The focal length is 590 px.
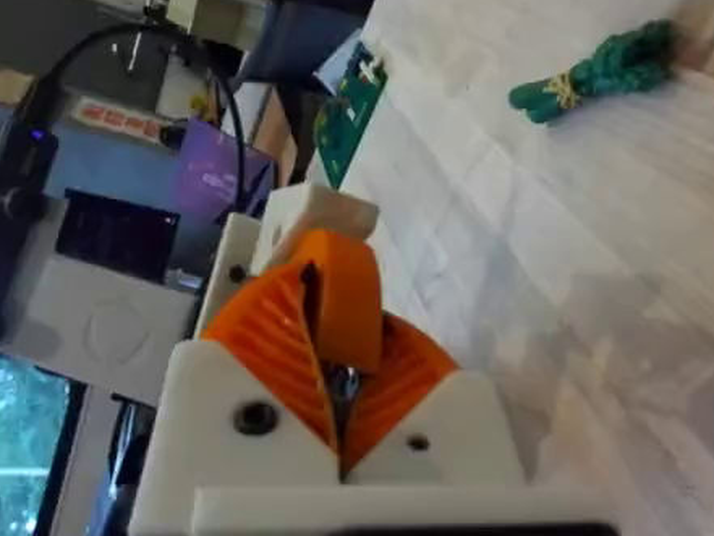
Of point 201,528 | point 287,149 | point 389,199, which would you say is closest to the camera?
point 201,528

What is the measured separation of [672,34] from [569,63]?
0.255 ft

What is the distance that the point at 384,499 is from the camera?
11.1 centimetres

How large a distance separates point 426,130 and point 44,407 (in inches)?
154.40

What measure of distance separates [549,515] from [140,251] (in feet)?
6.592

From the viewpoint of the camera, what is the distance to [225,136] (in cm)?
151.7

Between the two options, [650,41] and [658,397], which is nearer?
[658,397]

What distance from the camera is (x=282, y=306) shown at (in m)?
0.175

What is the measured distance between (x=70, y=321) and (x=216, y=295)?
0.277 feet

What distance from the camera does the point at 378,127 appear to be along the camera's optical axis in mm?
675

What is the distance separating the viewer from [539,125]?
1.297ft

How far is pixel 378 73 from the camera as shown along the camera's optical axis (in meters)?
0.707

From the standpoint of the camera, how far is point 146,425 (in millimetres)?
369

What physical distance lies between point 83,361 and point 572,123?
308mm

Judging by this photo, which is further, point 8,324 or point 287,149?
point 287,149

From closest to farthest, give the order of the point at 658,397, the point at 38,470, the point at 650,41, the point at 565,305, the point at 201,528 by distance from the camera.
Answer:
1. the point at 201,528
2. the point at 658,397
3. the point at 650,41
4. the point at 565,305
5. the point at 38,470

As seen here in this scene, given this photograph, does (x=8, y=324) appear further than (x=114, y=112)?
No

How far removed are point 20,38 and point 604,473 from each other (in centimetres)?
647.0

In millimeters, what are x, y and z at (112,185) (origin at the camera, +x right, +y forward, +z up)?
(-1270, 3017, 429)

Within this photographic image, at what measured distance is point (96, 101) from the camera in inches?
127.68

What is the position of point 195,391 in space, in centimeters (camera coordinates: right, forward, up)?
(-4.0, 14.6, -3.1)

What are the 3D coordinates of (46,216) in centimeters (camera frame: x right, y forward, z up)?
(-16.1, 30.0, 2.7)

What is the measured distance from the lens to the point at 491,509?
0.112m
